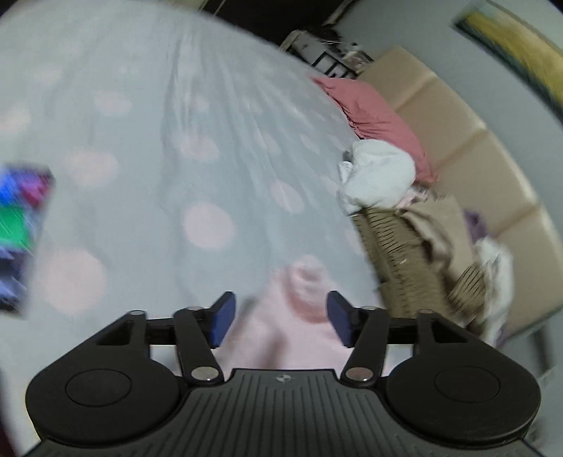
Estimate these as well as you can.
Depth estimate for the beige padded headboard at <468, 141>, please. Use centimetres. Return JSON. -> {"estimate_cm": 101.4}
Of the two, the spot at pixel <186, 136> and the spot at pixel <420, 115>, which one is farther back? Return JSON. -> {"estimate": "spot at pixel <420, 115>"}
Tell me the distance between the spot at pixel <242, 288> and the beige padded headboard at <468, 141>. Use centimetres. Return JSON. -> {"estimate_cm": 131.2}
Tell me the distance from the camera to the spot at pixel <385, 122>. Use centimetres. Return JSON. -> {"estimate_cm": 105.2}
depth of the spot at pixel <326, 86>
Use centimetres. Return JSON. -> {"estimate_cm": 115.8}
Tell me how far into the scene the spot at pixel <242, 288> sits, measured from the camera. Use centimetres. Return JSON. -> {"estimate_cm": 31.2}
